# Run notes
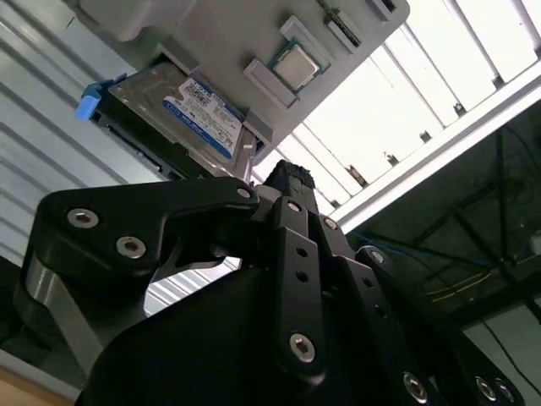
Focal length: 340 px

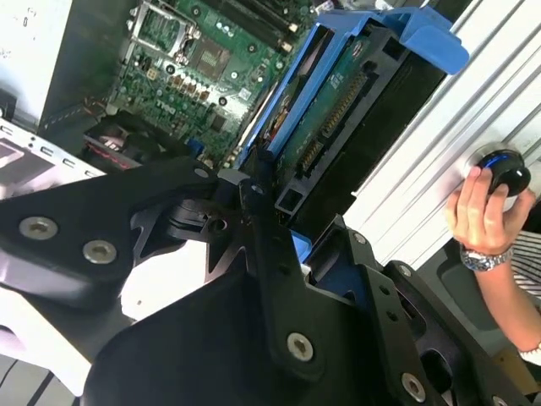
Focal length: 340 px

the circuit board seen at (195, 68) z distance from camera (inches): 16.3
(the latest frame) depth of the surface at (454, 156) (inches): 18.6
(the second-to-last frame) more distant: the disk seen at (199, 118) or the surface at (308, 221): disk seen at (199, 118)
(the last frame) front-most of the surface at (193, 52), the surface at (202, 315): surface at (202, 315)
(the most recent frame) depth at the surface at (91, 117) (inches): 15.1
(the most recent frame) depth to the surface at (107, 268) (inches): 2.6
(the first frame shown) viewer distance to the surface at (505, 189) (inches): 50.5
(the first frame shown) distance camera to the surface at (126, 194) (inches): 3.3
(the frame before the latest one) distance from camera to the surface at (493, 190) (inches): 50.1
